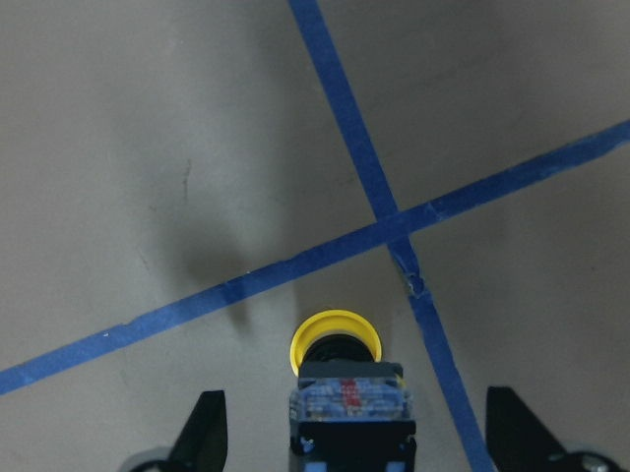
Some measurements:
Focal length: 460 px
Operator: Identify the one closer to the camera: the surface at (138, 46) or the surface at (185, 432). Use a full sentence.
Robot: Between the surface at (138, 46) and the surface at (185, 432), the lens is nearest to the surface at (185, 432).
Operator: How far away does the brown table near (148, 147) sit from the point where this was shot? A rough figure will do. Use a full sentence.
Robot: The distance from the camera to the brown table near (148, 147) is 0.18 m.
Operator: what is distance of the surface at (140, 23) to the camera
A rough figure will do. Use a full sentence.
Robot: The distance from the camera to the surface at (140, 23) comes out to 0.17 m.
